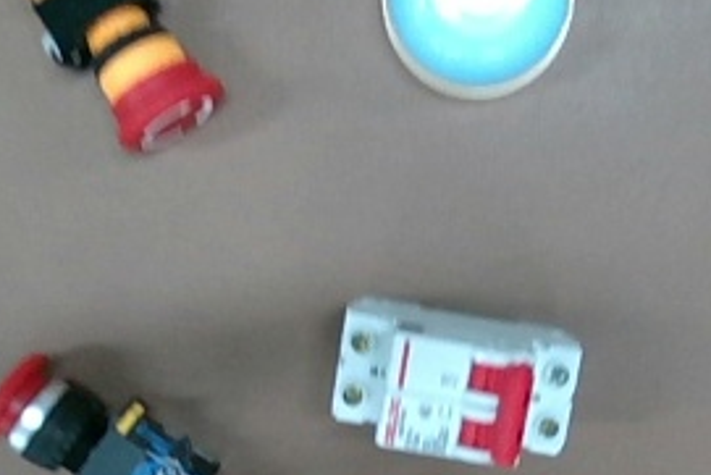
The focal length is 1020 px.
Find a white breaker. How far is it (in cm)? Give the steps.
Position in the image: (447, 384)
Edge pixels: (339, 365), (569, 405)
Size in pixels = sqrt((569 - 339)**2 + (405 - 365)**2) = 233 px
Actual size ~ 7.5 cm
Distance = focal length * actual size / size in pixels = 1020 * 7.5 / 233 = 32.8 cm
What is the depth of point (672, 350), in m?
0.369
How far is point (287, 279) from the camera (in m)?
0.363
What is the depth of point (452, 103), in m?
0.352
